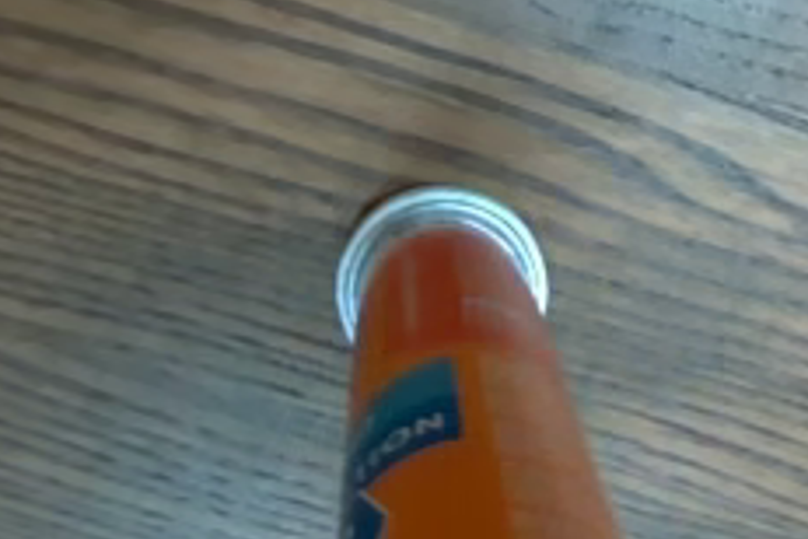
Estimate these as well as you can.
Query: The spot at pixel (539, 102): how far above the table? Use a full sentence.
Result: Relative to the table, the height of the spot at pixel (539, 102) is 0.0cm.
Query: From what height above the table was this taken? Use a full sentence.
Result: The camera is 17.9cm above the table.
